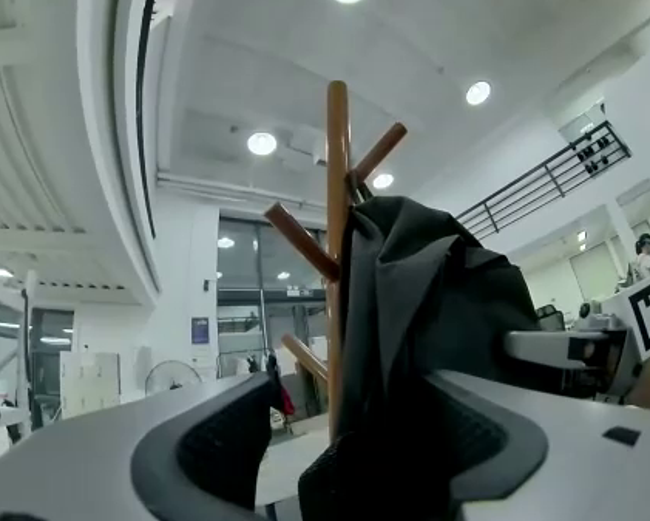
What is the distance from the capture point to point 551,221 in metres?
3.284

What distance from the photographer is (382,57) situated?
139.93 inches

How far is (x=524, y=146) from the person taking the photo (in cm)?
379.4

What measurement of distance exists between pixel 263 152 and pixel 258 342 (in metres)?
3.599

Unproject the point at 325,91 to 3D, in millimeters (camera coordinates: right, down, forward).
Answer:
(-46, -3412, 4134)

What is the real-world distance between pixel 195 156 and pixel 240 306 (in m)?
3.562

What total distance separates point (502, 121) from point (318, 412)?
8015 mm

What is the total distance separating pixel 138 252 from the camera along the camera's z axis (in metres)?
2.218

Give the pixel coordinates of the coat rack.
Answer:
(335, 167)

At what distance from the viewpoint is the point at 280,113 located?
172.56 inches

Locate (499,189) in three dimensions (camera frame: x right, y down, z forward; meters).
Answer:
(3.873, -1.596, 4.304)

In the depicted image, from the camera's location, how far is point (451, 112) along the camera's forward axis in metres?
4.483

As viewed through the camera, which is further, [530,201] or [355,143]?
[355,143]

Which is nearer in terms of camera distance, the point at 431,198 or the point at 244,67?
the point at 244,67

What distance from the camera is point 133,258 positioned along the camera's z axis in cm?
205.0

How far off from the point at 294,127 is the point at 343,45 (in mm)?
1963

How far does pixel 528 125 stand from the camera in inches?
144.14
